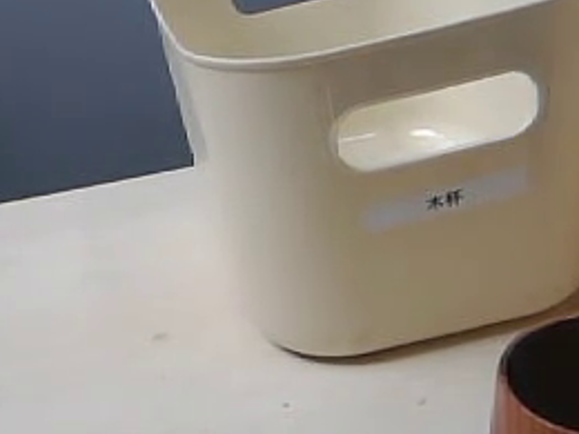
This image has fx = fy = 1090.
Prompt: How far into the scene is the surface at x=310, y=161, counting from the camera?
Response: 0.461 m.

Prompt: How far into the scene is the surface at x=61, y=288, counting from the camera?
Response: 0.612 m.

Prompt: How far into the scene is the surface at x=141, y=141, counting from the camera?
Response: 1.127 m.

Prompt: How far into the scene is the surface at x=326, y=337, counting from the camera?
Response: 0.505 m.

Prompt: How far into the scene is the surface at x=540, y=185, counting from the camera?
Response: 0.496 m.

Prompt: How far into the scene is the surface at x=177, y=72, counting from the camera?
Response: 0.498 m.

